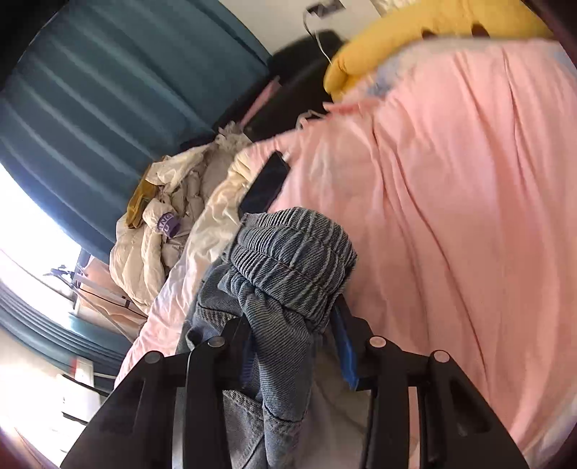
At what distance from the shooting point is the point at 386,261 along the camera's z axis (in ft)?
0.549

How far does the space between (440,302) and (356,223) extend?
4.06 inches

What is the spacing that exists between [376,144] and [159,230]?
2.720 feet

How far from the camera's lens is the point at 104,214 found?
3.129ft

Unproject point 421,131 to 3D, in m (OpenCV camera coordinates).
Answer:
(0.134, -0.117, 0.182)

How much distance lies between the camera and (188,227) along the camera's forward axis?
2.616ft

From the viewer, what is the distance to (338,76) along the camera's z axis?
0.568 meters

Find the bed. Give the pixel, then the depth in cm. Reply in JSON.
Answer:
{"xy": [469, 217], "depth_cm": 13.2}

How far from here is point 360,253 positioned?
0.609 feet

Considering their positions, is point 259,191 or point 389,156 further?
point 259,191

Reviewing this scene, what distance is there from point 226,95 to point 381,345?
1.491m

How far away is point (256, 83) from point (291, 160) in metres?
1.301

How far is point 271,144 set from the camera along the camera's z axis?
35.8 centimetres

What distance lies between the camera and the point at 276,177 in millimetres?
325

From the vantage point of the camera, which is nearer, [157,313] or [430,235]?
[430,235]

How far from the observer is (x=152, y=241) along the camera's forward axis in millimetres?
800

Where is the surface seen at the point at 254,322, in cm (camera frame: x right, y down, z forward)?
(-1.8, 3.6, 9.4)

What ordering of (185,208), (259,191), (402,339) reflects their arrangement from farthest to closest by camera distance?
(185,208)
(259,191)
(402,339)
